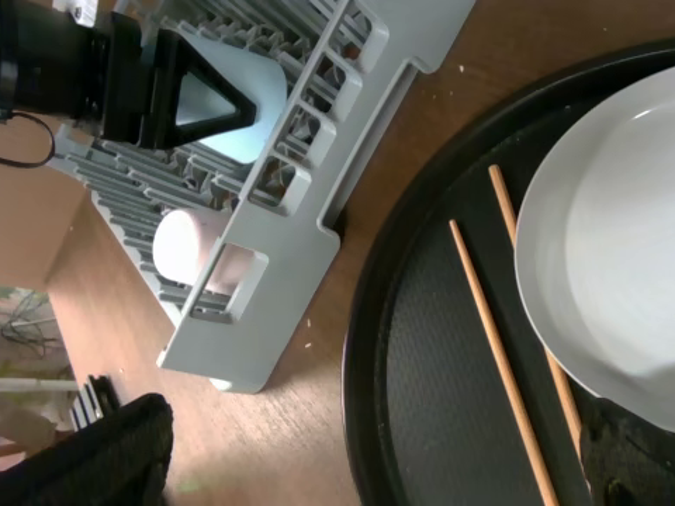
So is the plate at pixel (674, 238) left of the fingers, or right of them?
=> Going by the photo, right.
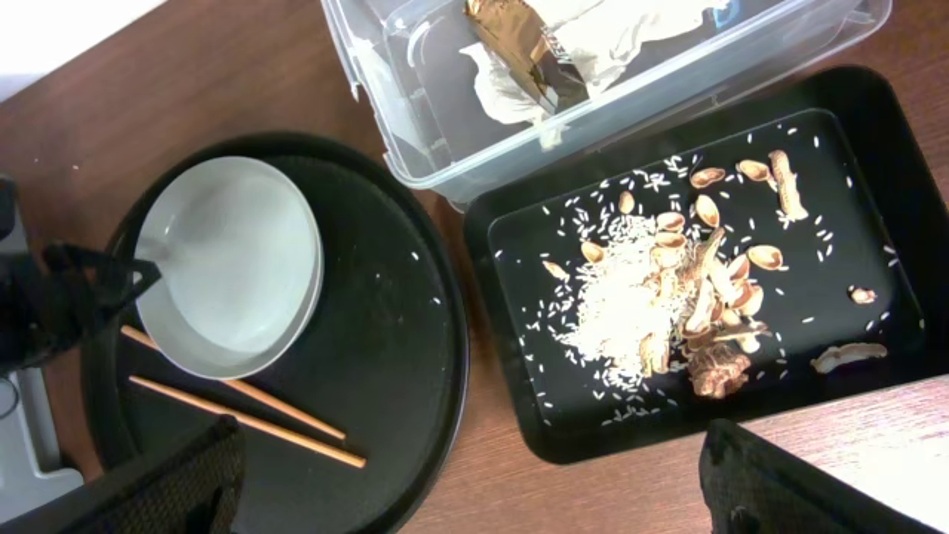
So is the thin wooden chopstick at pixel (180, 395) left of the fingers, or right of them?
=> Going by the photo, left.
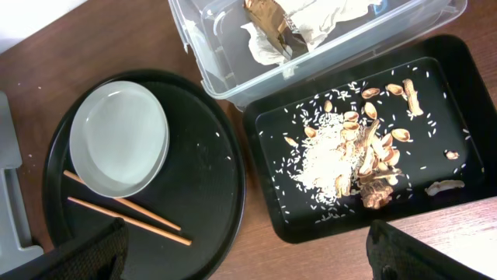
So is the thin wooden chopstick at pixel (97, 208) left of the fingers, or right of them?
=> Going by the photo, left.
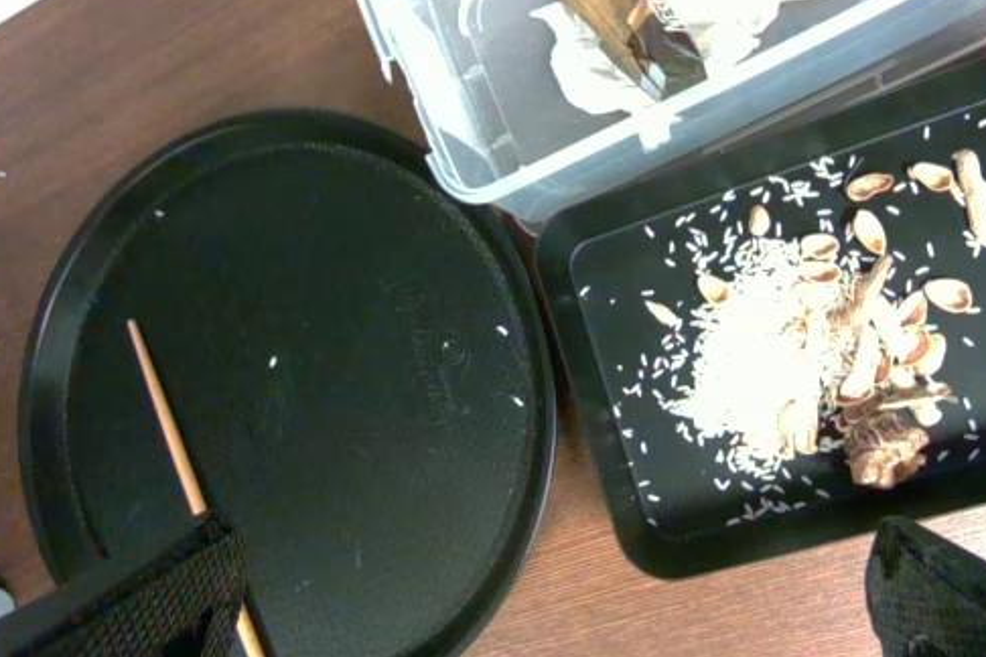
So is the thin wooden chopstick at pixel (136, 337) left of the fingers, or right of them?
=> Going by the photo, left.
